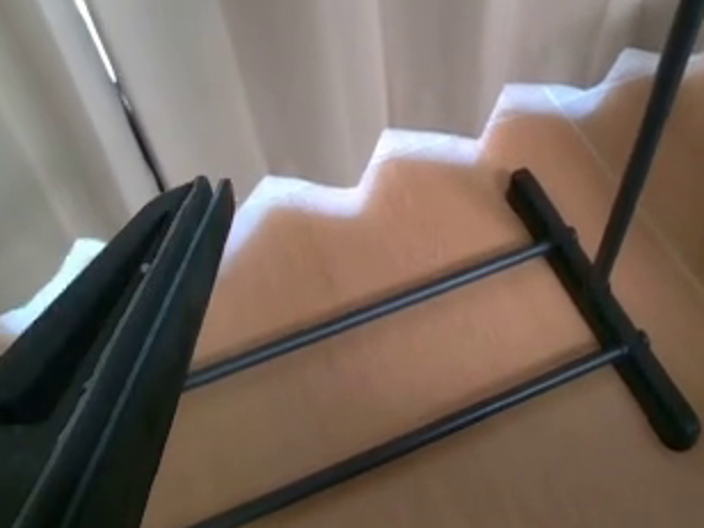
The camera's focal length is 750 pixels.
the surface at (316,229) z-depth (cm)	103.0
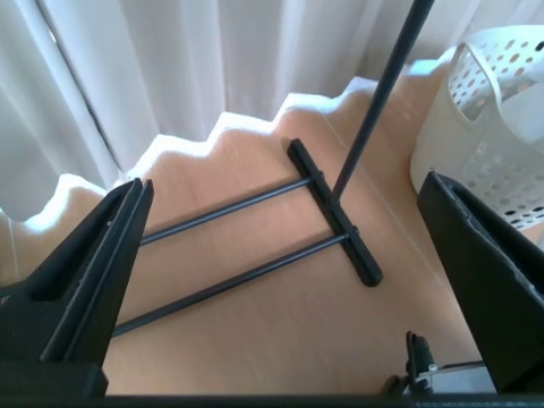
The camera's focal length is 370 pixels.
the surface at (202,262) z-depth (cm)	83.2
